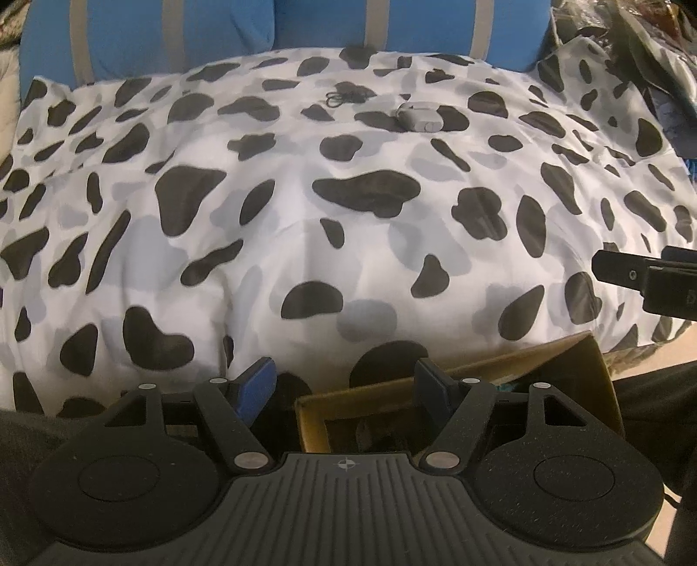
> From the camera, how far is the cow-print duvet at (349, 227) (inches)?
Roughly 11.0 inches.
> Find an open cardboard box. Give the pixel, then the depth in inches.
(514, 375), 10.7 inches
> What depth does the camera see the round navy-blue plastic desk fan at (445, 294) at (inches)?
I don't see any round navy-blue plastic desk fan in this image.
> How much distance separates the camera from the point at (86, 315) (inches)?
Roughly 9.1 inches.
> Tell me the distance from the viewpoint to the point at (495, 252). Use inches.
Roughly 11.3 inches.
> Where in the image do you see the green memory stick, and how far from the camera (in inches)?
No green memory stick in view, so I can't say.
